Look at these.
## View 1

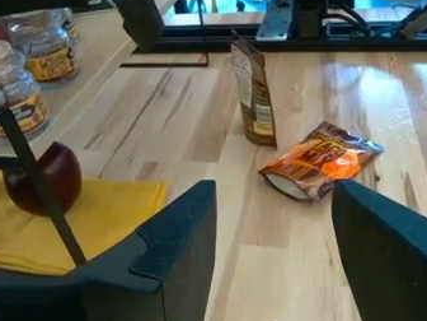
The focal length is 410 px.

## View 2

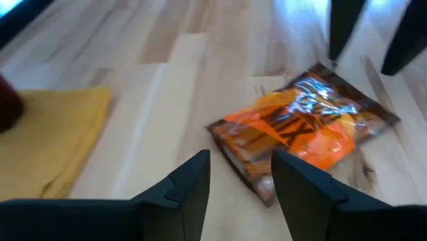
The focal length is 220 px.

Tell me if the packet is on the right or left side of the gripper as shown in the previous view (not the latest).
Right
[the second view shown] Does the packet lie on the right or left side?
Right
